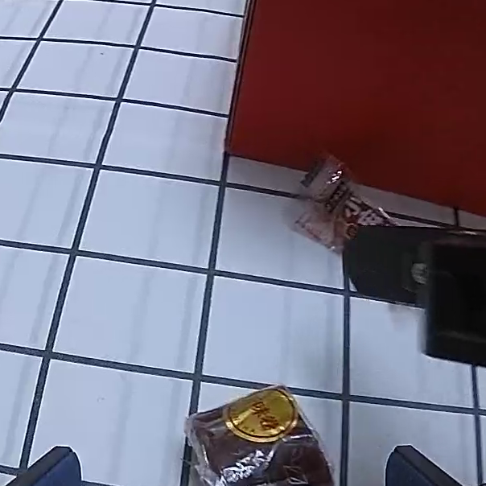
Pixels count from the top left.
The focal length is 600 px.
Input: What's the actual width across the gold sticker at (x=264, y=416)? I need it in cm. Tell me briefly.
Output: For the gold sticker at (x=264, y=416), the width is 1.8 centimeters.
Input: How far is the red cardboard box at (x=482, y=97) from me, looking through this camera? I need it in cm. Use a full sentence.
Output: The red cardboard box at (x=482, y=97) has a depth from the camera of 17.9 centimeters.
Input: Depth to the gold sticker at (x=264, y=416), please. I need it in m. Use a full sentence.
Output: The distance from the camera to the gold sticker at (x=264, y=416) is 0.153 meters.
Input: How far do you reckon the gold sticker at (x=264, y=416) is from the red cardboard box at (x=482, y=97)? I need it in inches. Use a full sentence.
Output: The actual distance between the gold sticker at (x=264, y=416) and the red cardboard box at (x=482, y=97) is close to 4.9 inches.
